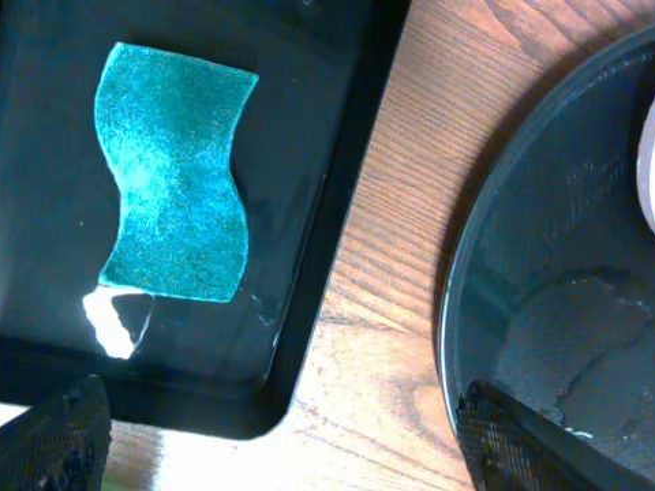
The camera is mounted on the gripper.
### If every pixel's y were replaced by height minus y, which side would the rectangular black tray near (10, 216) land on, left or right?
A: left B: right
A

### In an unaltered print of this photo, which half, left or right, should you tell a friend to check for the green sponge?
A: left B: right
A

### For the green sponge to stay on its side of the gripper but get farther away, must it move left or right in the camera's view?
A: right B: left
B

